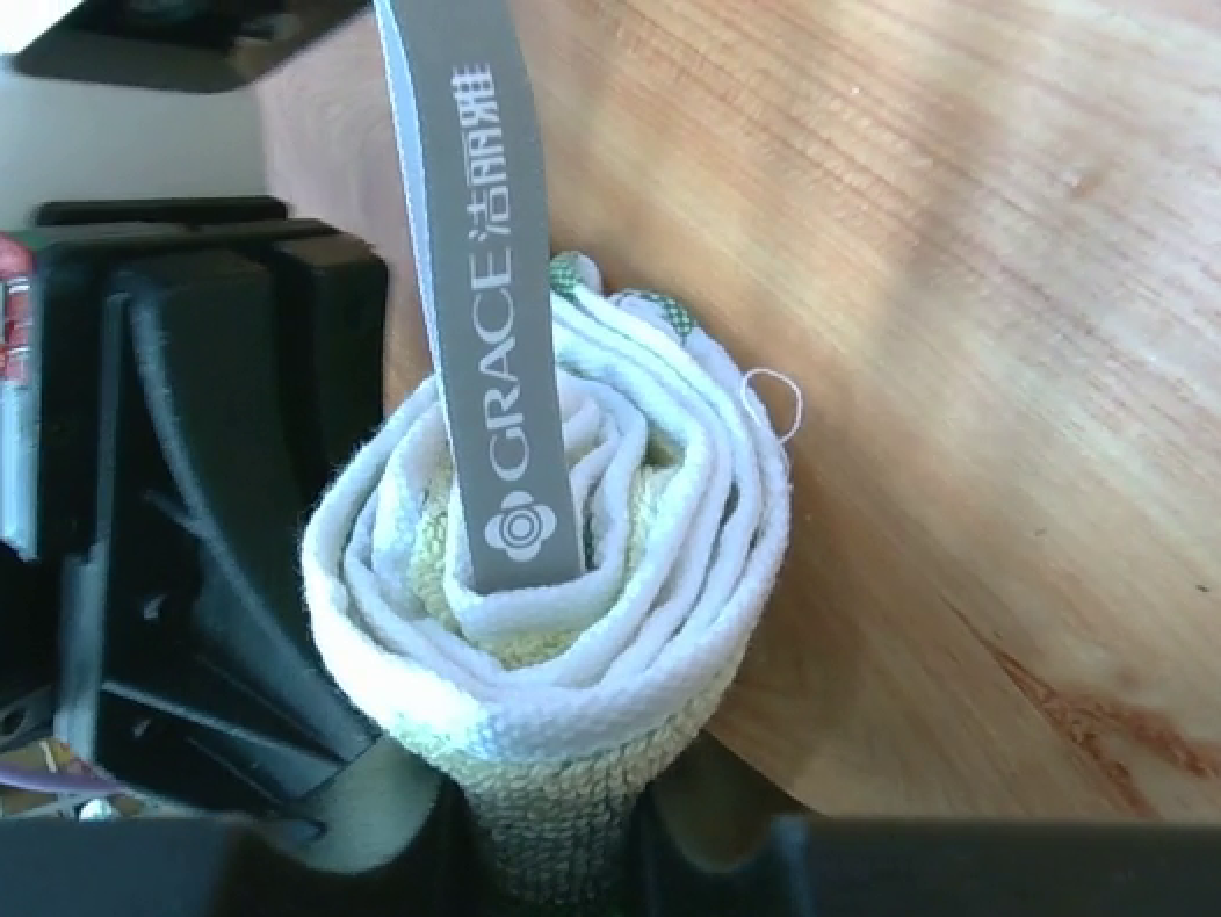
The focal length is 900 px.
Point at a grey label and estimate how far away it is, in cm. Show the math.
Pixel: (456, 63)
Edge pixels: (423, 298), (547, 279)
Apparent size = sqrt((547 - 423)**2 + (298 - 279)**2) = 125 px
True size ~ 1.3 cm
Distance from the camera = focal length * true size / apparent size = 900 * 1.3 / 125 = 9.4 cm
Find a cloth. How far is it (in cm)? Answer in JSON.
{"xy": [553, 697], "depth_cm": 8.6}
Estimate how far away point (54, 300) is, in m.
0.119
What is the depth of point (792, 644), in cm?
12.7
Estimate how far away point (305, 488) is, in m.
0.154
